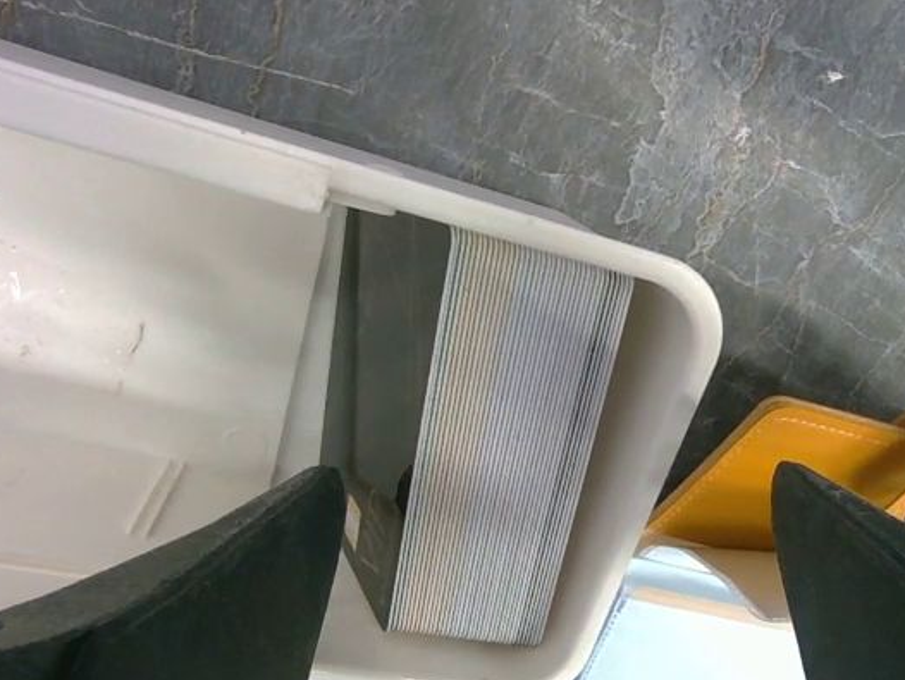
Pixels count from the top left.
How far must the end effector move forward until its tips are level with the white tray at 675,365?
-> 0.6 centimeters
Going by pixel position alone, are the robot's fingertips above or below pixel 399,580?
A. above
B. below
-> A.
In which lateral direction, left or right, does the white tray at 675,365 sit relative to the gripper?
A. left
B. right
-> B.
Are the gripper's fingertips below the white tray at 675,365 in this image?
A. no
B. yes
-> B.
